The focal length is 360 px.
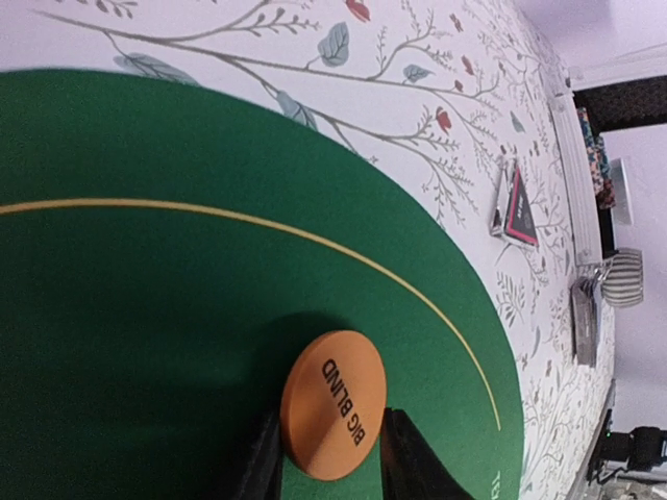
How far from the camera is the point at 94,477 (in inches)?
2.44

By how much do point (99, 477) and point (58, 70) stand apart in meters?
0.10

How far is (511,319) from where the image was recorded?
0.681 ft

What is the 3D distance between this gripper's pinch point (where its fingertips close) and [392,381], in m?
0.04

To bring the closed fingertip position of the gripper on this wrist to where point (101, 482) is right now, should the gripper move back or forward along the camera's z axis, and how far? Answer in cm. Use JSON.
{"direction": "back", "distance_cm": 3.1}

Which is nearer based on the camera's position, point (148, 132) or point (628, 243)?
point (148, 132)

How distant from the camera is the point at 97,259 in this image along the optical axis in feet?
0.24

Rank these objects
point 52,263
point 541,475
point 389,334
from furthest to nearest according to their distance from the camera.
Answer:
point 541,475
point 389,334
point 52,263

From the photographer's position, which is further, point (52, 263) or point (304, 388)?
point (304, 388)

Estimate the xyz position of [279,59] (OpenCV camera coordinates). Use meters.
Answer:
(-0.018, -0.066, 0.114)

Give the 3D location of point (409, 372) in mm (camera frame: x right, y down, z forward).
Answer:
(32, 52, 136)

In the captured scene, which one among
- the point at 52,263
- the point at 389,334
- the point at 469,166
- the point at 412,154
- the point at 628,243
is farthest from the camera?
the point at 628,243

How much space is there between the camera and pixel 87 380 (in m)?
0.07

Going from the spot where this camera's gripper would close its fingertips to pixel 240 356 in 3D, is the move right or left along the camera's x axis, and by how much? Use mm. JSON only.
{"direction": "left", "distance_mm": 25}

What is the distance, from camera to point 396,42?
6.31 inches

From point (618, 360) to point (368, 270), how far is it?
2.908ft

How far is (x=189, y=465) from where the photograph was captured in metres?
0.08

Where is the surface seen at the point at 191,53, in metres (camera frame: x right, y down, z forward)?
(-0.043, -0.059, 0.093)

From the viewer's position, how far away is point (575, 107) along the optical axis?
1.128 ft

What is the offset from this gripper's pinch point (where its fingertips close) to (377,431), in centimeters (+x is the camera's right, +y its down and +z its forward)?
(1.6, 1.2, 1.6)

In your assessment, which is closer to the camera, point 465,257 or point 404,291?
point 404,291

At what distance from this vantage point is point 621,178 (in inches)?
16.90

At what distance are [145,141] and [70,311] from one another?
47mm

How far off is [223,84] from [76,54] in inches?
1.83

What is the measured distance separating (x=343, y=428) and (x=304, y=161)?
8.6 centimetres

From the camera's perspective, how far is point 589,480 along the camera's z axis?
44.7 centimetres

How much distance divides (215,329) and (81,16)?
100 mm
